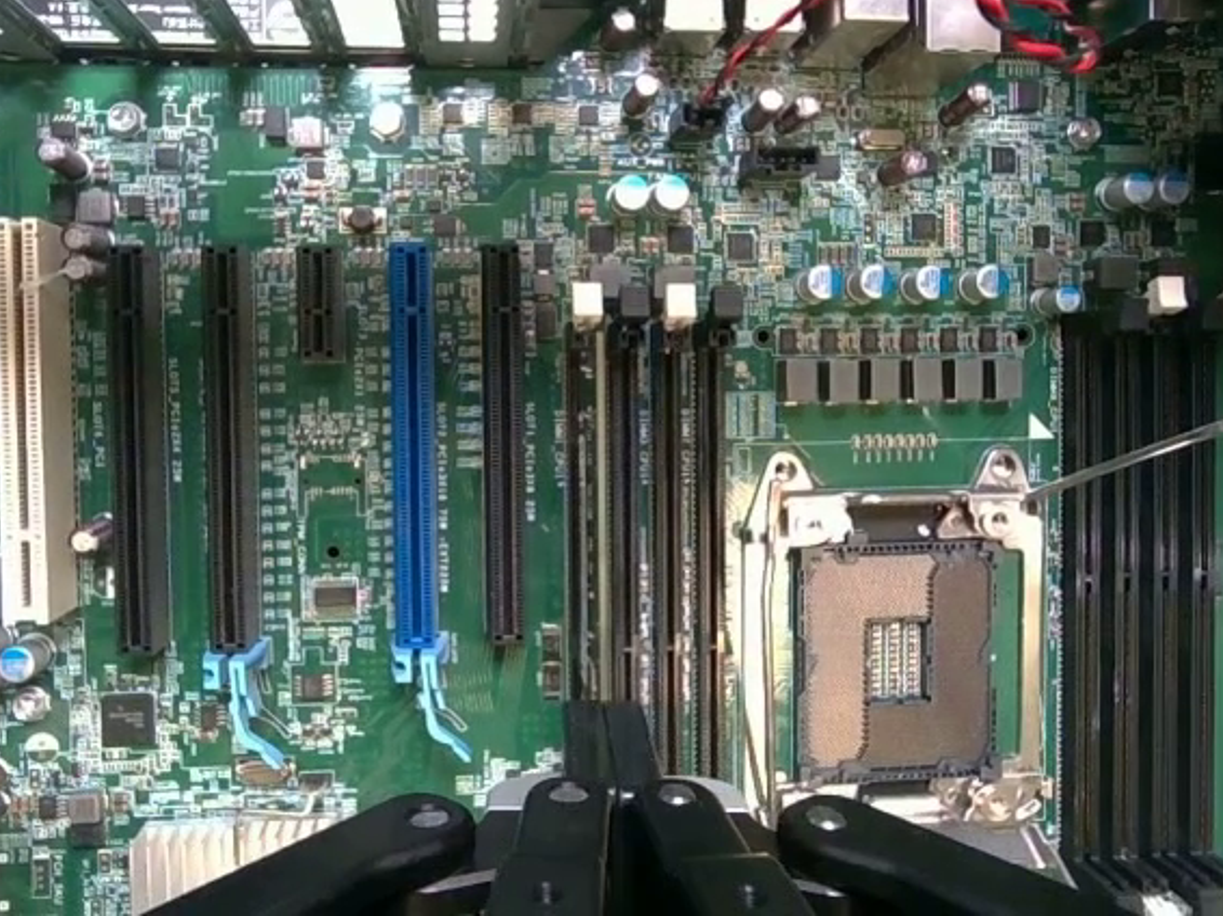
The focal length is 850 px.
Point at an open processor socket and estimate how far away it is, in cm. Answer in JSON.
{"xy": [904, 651], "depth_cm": 20.9}
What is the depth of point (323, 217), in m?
0.20
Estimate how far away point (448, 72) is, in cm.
19.9
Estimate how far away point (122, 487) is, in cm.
18.8
